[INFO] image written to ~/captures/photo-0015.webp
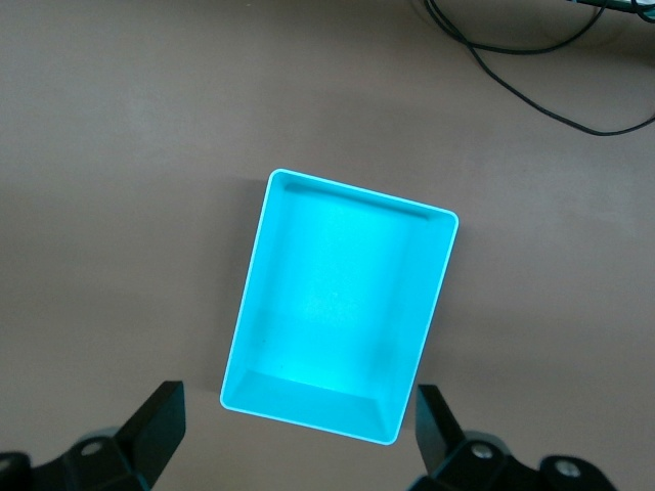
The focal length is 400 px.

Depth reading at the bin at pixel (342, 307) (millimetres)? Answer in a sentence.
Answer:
Measured from the camera, the bin at pixel (342, 307) is 605mm away.
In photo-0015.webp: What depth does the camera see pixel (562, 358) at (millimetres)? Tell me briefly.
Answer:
From the lens, pixel (562, 358) is about 617mm away.
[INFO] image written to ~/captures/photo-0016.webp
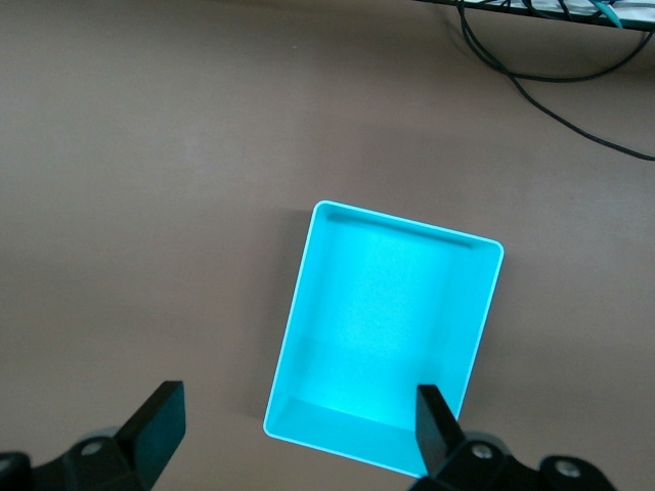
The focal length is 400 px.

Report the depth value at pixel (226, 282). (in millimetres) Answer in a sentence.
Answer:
Seen from the camera, pixel (226, 282) lies at a depth of 618mm.
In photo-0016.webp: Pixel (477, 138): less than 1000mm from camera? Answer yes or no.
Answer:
Yes
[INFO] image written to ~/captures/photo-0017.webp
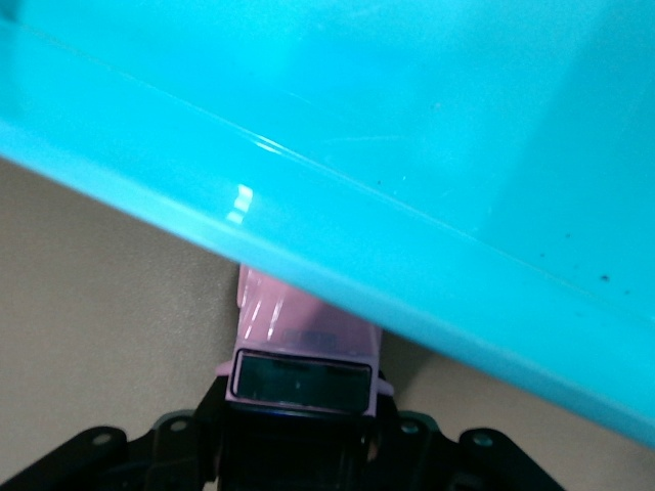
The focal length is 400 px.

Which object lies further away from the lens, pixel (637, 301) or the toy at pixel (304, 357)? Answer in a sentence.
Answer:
In terms of distance to the camera, between pixel (637, 301) and the toy at pixel (304, 357) the larger belongs to pixel (637, 301).
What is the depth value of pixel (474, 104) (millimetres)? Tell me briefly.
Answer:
Measured from the camera, pixel (474, 104) is 139mm away.
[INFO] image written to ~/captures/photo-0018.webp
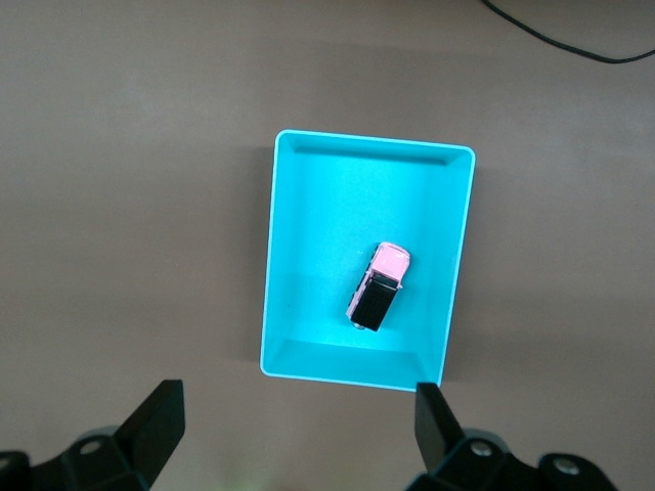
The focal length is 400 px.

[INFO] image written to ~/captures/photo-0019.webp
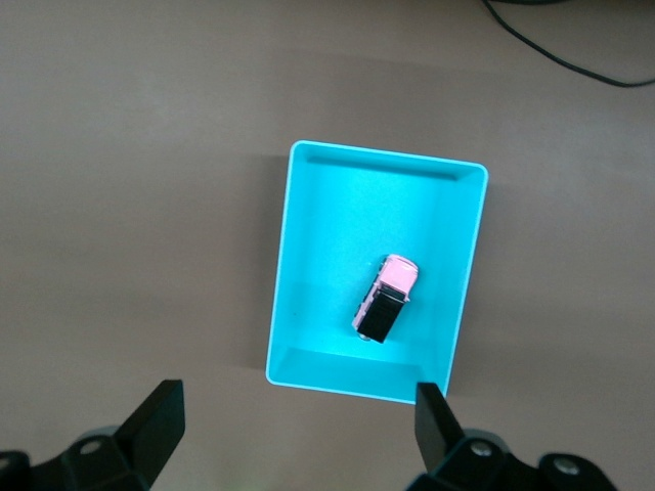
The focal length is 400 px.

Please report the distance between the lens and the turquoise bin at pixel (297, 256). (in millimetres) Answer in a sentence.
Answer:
From the viewpoint of this photo, the turquoise bin at pixel (297, 256) is 599mm away.
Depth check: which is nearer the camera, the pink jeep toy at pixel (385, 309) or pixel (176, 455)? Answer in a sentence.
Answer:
Looking at the pink jeep toy at pixel (385, 309) and pixel (176, 455), the camera sits closer to the pink jeep toy at pixel (385, 309).
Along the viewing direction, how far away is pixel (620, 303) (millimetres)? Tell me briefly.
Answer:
In camera coordinates, pixel (620, 303) has a depth of 591mm.
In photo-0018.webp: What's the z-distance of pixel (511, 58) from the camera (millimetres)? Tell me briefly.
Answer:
Pixel (511, 58) is at a depth of 542mm.
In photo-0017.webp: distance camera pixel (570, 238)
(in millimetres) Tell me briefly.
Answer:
The camera's distance to pixel (570, 238) comes out to 148mm.
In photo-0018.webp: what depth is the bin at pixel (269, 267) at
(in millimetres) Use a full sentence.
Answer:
The camera's distance to the bin at pixel (269, 267) comes out to 510mm.
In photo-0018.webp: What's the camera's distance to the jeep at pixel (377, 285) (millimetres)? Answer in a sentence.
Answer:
The jeep at pixel (377, 285) appears at a camera distance of 557mm.
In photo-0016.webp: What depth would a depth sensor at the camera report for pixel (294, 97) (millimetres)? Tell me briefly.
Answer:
Measured from the camera, pixel (294, 97) is 594mm away.
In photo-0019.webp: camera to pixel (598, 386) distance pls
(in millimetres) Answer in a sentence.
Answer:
Seen from the camera, pixel (598, 386) lies at a depth of 612mm.
